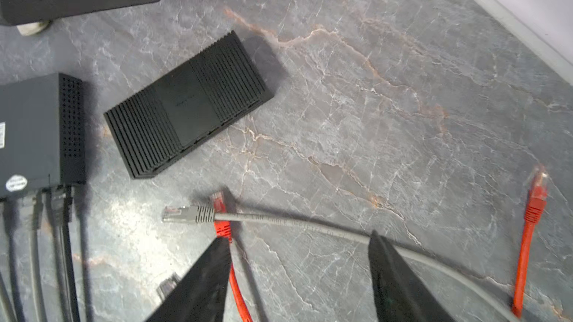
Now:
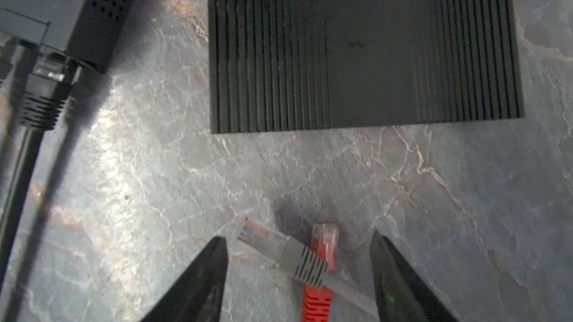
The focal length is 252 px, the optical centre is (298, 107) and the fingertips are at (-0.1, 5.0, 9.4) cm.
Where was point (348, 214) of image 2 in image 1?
[227, 181]
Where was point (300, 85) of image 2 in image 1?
[161, 136]
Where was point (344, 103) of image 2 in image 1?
[184, 132]
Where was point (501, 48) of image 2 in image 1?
[246, 65]
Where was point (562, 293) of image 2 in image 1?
[358, 156]
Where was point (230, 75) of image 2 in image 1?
[130, 150]
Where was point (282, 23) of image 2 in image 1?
[143, 115]
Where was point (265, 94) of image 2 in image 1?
[149, 149]
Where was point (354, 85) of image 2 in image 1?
[185, 122]
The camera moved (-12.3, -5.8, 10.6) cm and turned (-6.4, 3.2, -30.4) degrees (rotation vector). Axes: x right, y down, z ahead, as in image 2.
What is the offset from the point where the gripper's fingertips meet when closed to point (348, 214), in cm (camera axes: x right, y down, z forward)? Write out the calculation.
In image 1: (227, 181)
Lens distortion: small
Without the rotation = (227, 181) rotated by (6.4, -3.2, 30.4) degrees = (193, 104)
Parallax in x = 193 - 348 = -155 px
Pixels from centre = 193 - 298 = -105 px
Depth = (focal length · move right - pixels from centre · move ahead) / parallax = (252 · (-12.3) - (-105) · 10.6) / (-155) = (-3099.6 - (-1113)) / (-155) = -1986.6 / (-155) = 12.8 cm
Right of the camera ≈ 2.5 cm
Down from the camera ≈ 5.1 cm
From the fingertips = (right, down, depth) - fingertips = (2.5, 5.1, 12.8) - (-0.1, 5.0, 9.4) = (2.6, 0.1, 3.4) cm
If I closed now, would that point be between the fingertips? no
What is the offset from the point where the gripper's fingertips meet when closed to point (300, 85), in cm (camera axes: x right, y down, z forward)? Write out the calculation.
In image 1: (161, 136)
Lens distortion: small
Without the rotation = (161, 136) rotated by (6.4, -3.2, 30.4) degrees = (153, 29)
Parallax in x = 153 - 300 = -147 px
Pixels from centre = 153 - 298 = -145 px
Depth = (focal length · move right - pixels from centre · move ahead) / parallax = (252 · (-12.3) - (-145) · 10.6) / (-147) = (-3099.6 - (-1537)) / (-147) = -1562.6 / (-147) = 10.6 cm
Right of the camera = (x - centre x) · depth / focal length = (300 - 298) · 10.6 / 252 = 0.1 cm
Down from the camera = (y - centre y) · depth / focal length = (85 - 107) · 10.6 / 252 = -0.9 cm
From the fingertips = (right, down, depth) - fingertips = (0.1, -0.9, 10.6) - (-0.1, 5.0, 9.4) = (0.2, -5.9, 1.2) cm
If I closed now, would that point be between the fingertips? no
